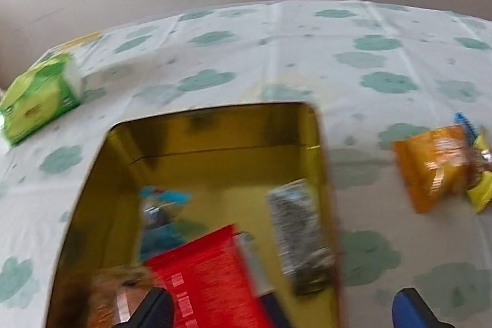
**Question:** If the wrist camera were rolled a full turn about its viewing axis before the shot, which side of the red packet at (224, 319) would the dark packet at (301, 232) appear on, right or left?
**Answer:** right

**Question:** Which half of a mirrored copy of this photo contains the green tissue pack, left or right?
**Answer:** right

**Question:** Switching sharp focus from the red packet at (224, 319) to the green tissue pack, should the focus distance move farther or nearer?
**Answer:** farther

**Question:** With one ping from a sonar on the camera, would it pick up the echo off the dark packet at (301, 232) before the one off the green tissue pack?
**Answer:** yes

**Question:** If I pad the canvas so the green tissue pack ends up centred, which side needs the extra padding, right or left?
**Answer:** left

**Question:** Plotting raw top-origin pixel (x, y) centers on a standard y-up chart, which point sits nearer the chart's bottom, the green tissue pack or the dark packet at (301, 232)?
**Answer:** the green tissue pack

